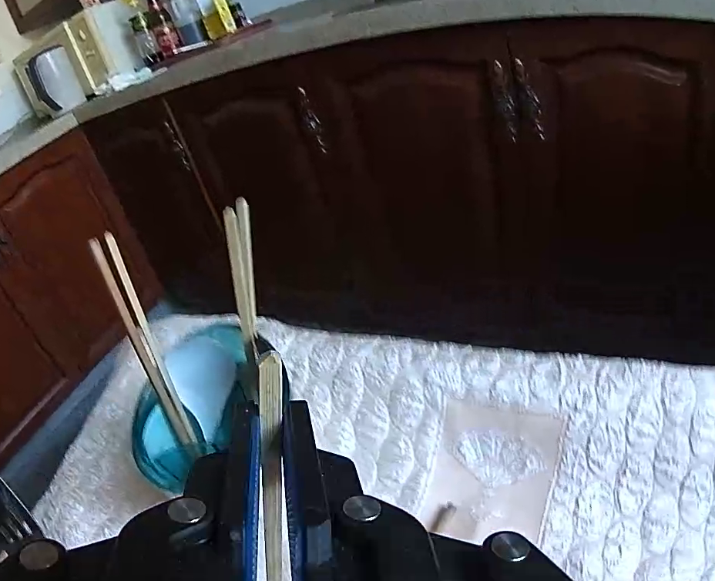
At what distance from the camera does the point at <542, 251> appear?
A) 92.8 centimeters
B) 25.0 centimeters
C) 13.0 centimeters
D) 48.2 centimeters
A)
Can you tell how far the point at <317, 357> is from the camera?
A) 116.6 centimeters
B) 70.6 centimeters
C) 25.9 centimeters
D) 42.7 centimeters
D)
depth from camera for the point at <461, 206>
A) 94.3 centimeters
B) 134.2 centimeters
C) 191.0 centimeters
A)
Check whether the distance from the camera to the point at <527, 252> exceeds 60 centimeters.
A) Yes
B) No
A)
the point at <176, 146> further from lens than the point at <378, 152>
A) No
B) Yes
B)
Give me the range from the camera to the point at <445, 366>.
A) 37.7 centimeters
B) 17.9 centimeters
A)
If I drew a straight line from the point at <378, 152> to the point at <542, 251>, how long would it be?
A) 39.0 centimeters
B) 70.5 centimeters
A)
